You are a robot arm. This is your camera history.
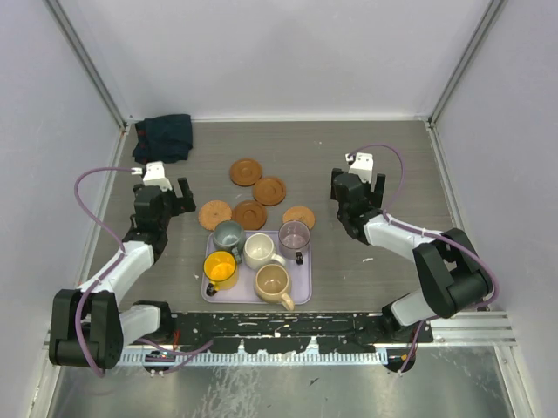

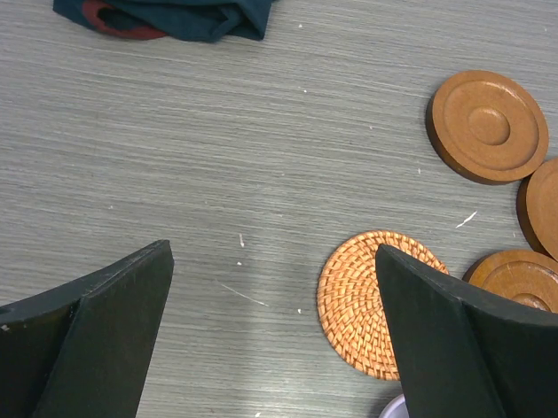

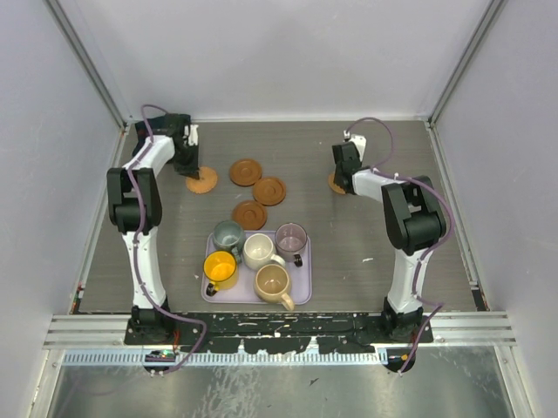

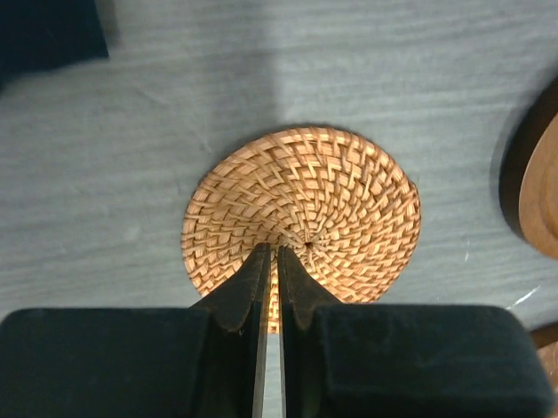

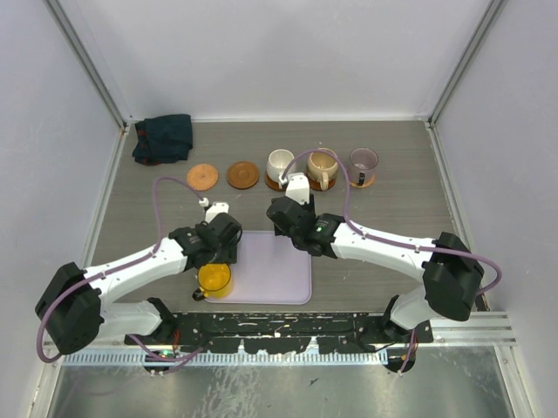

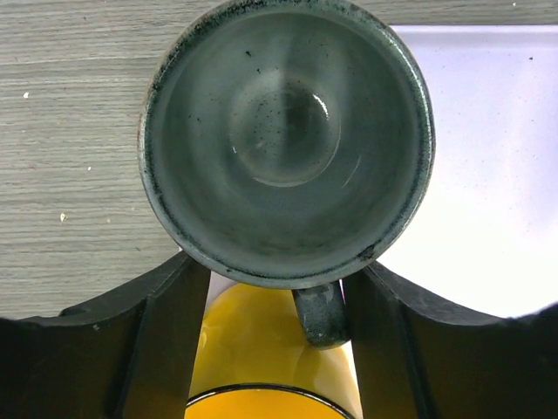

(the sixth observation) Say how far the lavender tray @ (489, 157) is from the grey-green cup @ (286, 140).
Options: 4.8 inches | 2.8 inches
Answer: 4.8 inches
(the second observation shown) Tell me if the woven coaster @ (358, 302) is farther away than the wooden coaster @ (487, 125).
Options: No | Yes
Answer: No
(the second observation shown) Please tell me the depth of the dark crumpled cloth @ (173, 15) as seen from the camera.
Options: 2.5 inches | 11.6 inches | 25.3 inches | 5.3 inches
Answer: 11.6 inches
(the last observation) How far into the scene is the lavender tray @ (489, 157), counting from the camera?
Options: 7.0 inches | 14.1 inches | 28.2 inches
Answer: 7.0 inches
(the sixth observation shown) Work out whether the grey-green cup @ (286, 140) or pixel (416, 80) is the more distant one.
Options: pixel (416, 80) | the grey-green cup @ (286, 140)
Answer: the grey-green cup @ (286, 140)
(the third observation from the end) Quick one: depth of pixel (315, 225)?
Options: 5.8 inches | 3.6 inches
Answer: 5.8 inches
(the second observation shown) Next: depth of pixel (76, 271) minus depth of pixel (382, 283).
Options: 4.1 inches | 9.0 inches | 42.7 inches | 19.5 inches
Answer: 4.1 inches
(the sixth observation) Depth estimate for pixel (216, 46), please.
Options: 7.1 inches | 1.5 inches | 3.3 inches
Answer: 3.3 inches
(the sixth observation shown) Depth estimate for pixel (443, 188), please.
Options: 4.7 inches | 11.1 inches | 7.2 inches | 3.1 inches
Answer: 7.2 inches
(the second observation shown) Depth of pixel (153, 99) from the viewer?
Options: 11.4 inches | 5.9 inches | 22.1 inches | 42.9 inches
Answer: 11.4 inches
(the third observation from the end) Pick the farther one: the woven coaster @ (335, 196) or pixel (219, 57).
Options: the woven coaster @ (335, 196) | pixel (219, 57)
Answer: the woven coaster @ (335, 196)
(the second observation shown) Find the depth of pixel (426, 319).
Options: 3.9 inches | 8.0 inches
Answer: 3.9 inches
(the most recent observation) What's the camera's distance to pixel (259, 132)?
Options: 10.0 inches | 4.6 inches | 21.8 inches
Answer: 4.6 inches
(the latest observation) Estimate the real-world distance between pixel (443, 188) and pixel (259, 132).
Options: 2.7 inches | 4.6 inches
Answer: 4.6 inches
